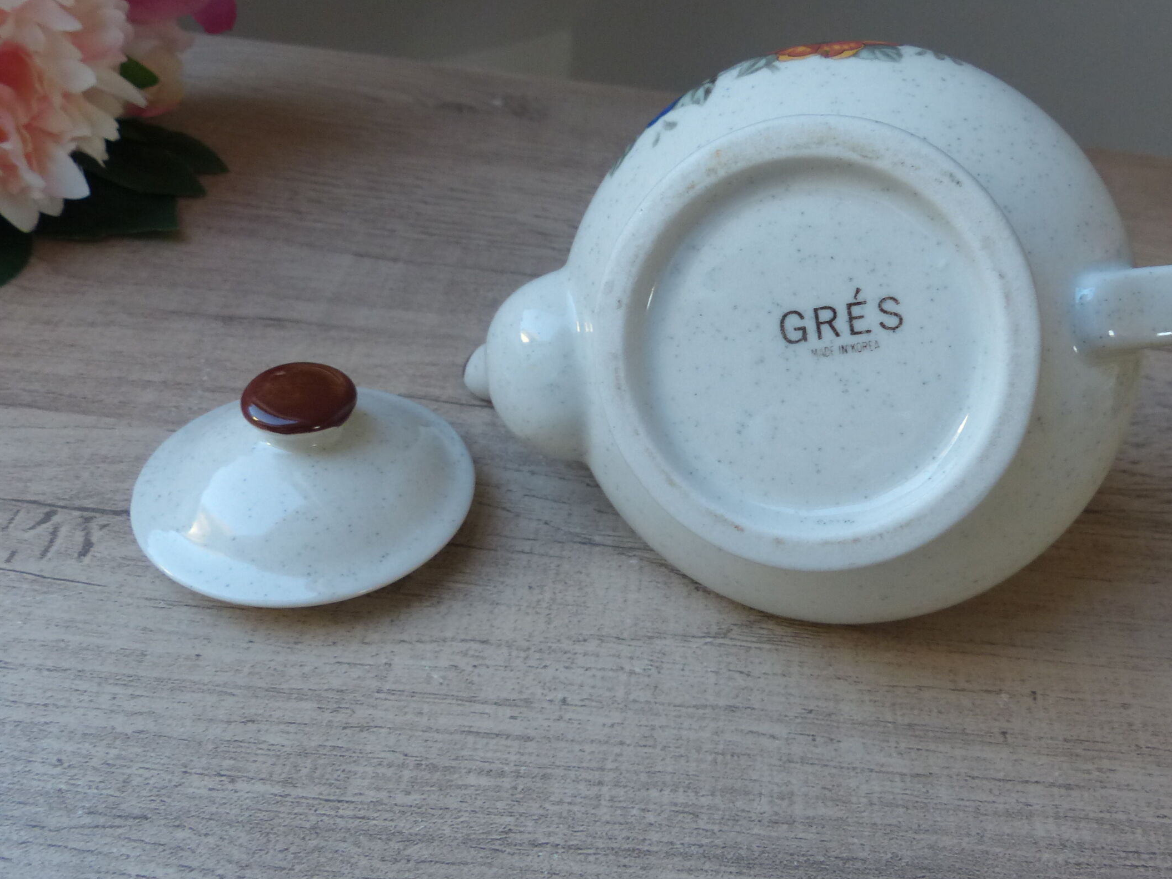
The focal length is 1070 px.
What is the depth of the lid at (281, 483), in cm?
28.4
